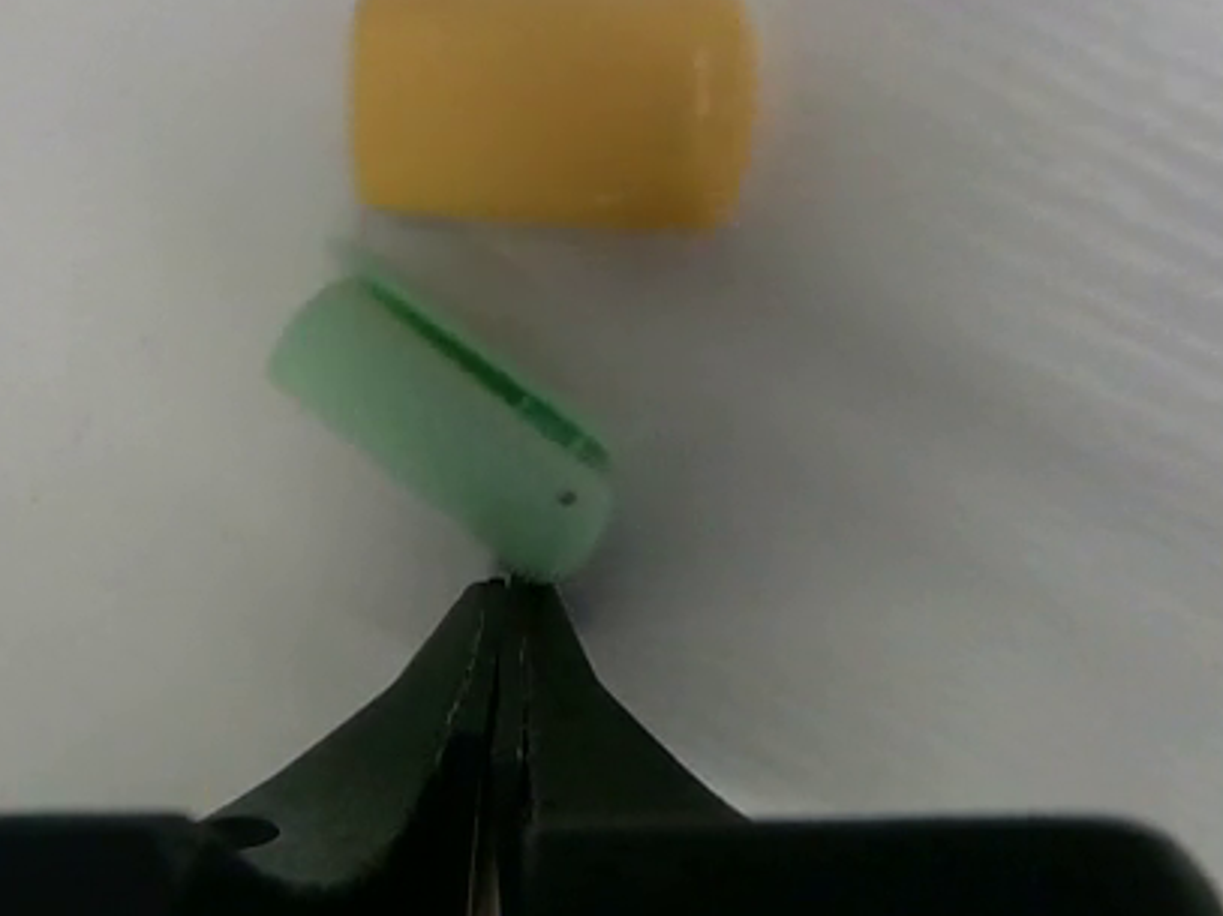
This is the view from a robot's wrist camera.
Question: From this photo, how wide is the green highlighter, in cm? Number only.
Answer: 2.0

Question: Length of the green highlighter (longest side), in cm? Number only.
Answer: 4.5

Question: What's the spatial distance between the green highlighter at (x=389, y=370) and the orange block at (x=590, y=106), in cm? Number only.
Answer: 4.4

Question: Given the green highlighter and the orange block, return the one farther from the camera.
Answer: green highlighter

